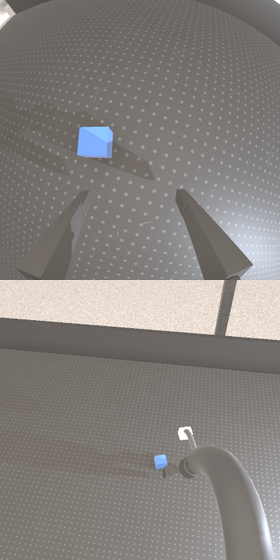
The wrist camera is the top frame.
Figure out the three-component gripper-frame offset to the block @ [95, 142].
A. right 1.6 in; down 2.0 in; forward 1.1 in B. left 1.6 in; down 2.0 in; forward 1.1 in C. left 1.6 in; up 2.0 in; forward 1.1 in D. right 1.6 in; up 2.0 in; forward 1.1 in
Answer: C
